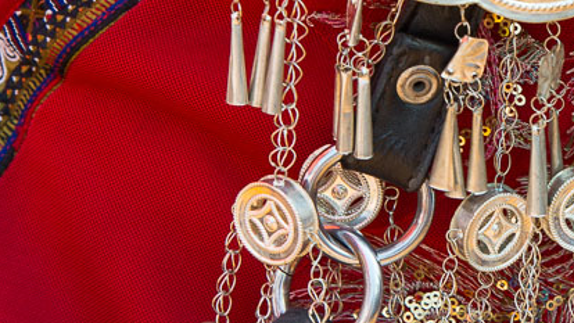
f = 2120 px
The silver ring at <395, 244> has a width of 0.036 m.
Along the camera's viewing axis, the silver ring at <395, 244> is 0.640 m out.
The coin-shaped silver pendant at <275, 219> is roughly 0.024 m across.
